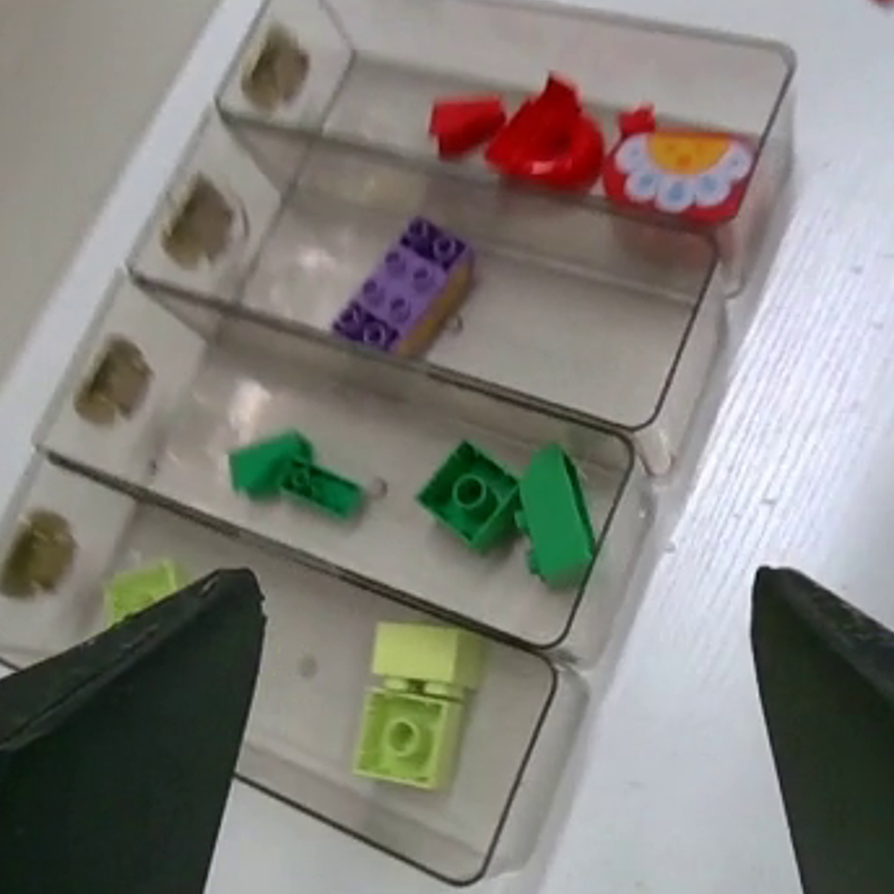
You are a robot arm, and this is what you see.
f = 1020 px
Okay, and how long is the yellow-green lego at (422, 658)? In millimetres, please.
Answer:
Looks like 41 mm.
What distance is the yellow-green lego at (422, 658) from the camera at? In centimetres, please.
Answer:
Approximately 36.9 cm.
